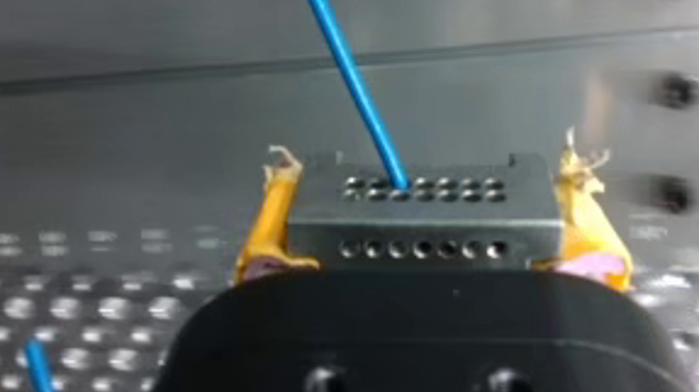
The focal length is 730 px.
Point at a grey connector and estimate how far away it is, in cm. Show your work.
Position in the image: (420, 230)
Edges: (293, 209), (556, 209)
Size in pixels = 556 - 293 = 263 px
Actual size ≈ 4.1 cm
Depth = focal length · actual size / size in pixels = 730 · 4.1 / 263 = 11.4 cm
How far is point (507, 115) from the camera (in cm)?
21.4
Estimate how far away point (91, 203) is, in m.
0.251
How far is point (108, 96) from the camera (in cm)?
23.9
